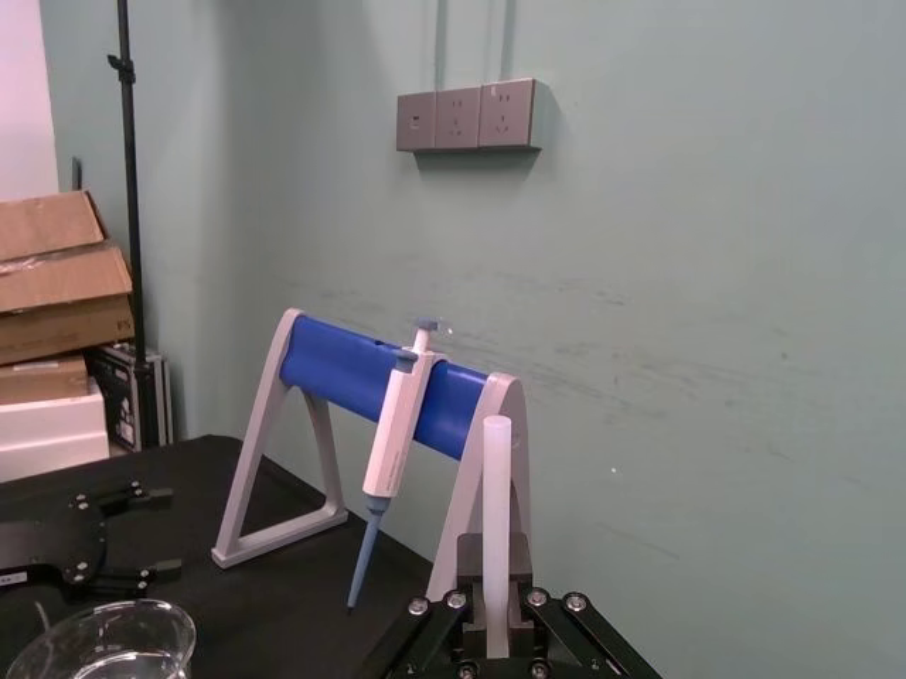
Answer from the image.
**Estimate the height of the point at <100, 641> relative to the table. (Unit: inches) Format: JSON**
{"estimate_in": 4.0}

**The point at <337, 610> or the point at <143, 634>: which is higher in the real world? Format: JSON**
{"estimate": "point at <143, 634>"}

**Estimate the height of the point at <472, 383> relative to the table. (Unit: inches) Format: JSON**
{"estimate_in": 10.2}

